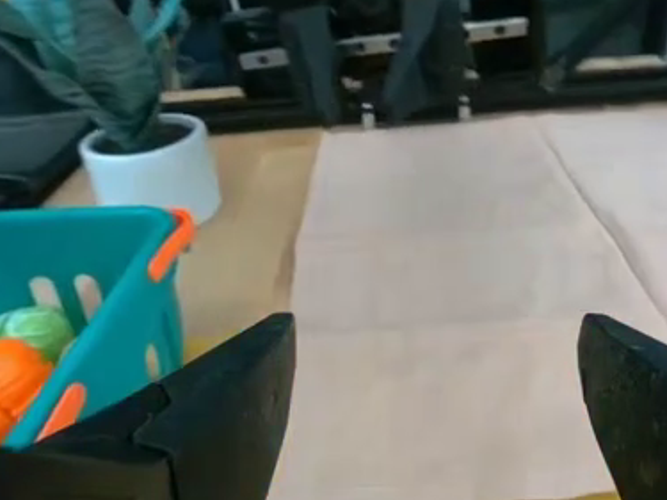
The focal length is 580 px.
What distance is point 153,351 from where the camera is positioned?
1.006ft

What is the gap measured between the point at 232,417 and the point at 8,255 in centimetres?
32.4

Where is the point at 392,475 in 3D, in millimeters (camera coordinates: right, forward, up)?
(28, 267, -105)

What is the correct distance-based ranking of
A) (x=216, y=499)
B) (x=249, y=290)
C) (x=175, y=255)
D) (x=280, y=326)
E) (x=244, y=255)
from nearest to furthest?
1. (x=216, y=499)
2. (x=280, y=326)
3. (x=175, y=255)
4. (x=249, y=290)
5. (x=244, y=255)

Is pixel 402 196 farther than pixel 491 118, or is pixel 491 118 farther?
pixel 491 118

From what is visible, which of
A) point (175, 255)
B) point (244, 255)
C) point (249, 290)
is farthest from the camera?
point (244, 255)

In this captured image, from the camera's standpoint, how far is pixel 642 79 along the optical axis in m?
0.618

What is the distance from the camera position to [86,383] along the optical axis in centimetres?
21.6

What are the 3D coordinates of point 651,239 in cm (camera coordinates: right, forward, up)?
(23.0, 39.5, 0.8)

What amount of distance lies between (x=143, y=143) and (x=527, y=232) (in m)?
0.309

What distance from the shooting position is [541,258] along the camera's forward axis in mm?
393

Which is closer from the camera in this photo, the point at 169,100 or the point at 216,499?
the point at 216,499

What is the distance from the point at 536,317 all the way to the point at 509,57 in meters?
0.156

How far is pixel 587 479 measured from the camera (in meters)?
0.250

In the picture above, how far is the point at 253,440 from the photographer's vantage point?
8.2 cm

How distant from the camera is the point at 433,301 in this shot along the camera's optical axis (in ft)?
1.209

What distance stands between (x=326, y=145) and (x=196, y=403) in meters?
0.548

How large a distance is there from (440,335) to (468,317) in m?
0.024

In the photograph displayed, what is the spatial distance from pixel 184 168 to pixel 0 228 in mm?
152

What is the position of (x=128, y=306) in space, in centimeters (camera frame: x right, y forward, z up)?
(-8.4, 24.7, -2.3)

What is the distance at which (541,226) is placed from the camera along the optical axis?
16.78 inches

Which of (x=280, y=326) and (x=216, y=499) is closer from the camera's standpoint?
(x=216, y=499)

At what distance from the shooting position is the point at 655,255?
1.249 ft
